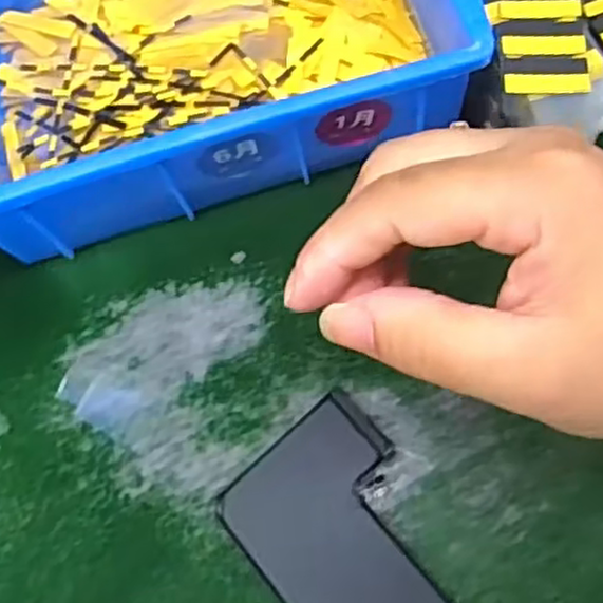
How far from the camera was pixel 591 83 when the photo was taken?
0.258 m

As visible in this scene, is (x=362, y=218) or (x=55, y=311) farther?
(x=55, y=311)

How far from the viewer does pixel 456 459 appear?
27.0 centimetres

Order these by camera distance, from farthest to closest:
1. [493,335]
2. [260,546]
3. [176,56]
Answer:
[176,56] → [260,546] → [493,335]

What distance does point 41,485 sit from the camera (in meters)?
0.284

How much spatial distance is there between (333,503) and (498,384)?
0.103 metres

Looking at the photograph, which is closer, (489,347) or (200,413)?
(489,347)

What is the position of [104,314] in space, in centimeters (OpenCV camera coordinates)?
(-7.2, 0.3, 30.2)

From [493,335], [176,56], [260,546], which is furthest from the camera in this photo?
[176,56]

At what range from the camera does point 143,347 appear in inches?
11.64

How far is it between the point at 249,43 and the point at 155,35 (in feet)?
0.125

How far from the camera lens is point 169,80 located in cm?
29.9

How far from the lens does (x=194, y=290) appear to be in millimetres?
301

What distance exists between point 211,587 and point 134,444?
2.09 inches

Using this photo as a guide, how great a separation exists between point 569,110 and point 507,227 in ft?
0.365

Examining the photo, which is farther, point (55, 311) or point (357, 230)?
point (55, 311)

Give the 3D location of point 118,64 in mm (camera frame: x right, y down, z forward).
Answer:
(-73, -94, 306)

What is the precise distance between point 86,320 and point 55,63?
0.346 ft

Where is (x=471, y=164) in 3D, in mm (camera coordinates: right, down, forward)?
(39, -32, 174)

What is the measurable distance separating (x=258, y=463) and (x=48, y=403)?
0.079 meters

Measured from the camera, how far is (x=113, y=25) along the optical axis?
318 millimetres

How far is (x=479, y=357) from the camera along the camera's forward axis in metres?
0.180

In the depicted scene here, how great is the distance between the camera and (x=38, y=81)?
1.028 feet
